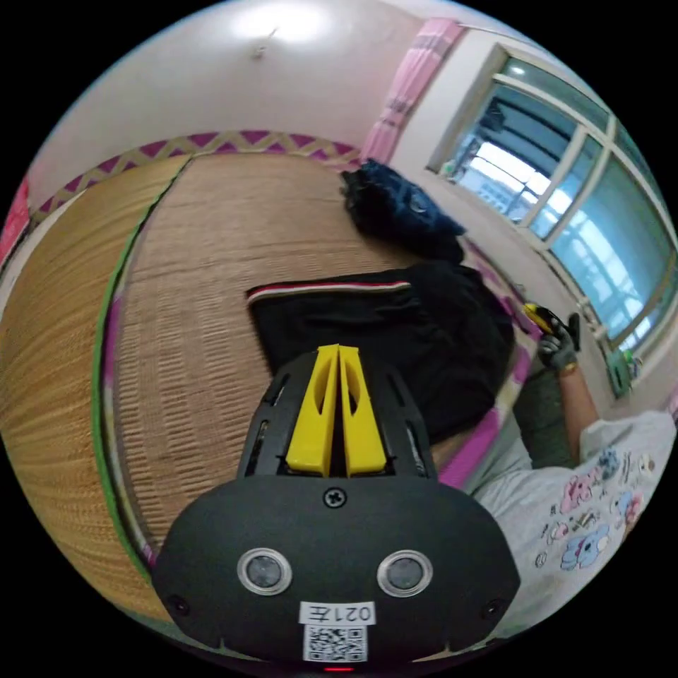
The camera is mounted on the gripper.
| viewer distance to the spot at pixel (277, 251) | 36.0 centimeters |
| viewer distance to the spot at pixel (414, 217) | 44.3 centimeters |
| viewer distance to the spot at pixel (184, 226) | 32.7 centimeters |
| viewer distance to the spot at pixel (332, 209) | 57.4 centimeters |
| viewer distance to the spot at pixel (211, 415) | 18.3 centimeters |
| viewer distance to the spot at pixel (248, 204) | 45.2 centimeters |
